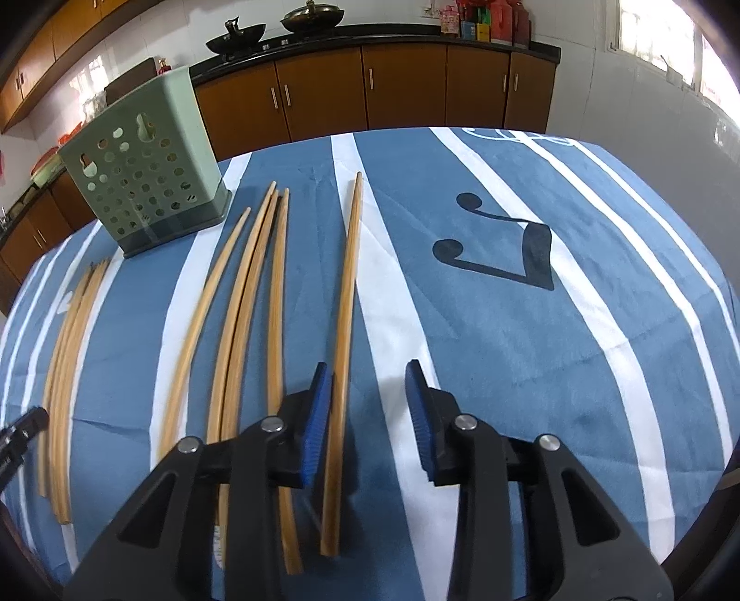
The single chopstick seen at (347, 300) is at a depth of 15 cm.
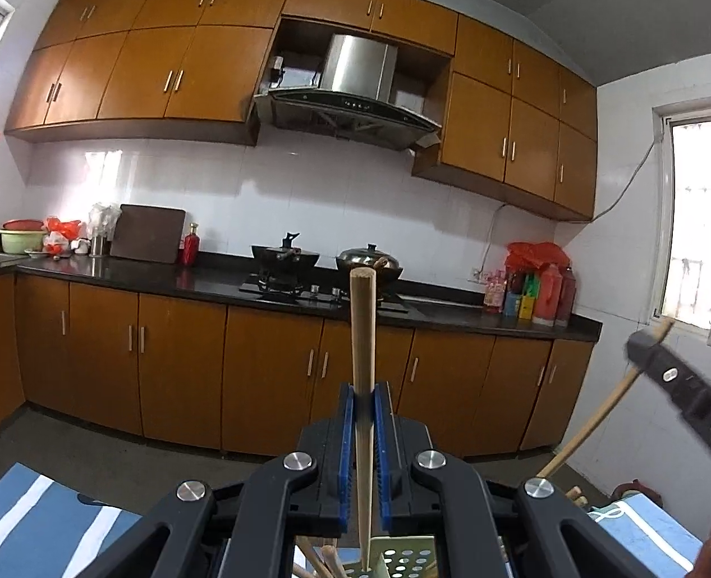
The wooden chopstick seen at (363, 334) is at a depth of 10 cm.
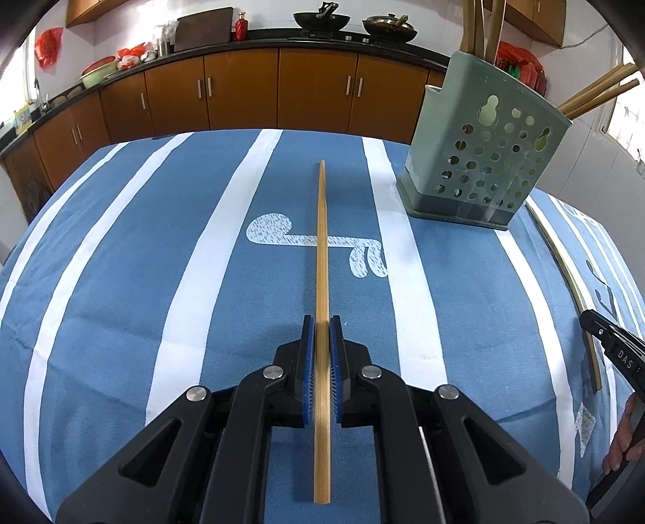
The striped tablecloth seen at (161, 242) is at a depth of 16 cm.
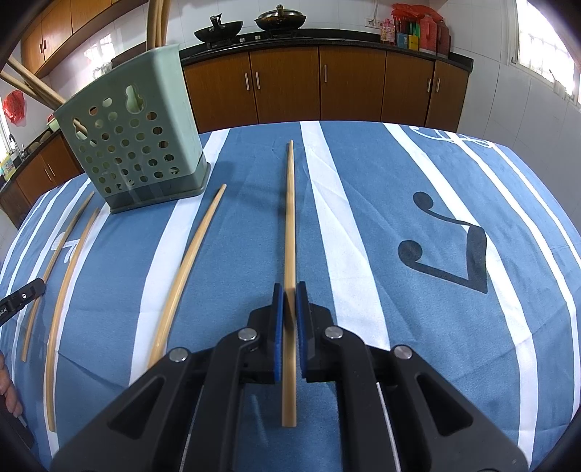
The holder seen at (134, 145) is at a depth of 15 cm.
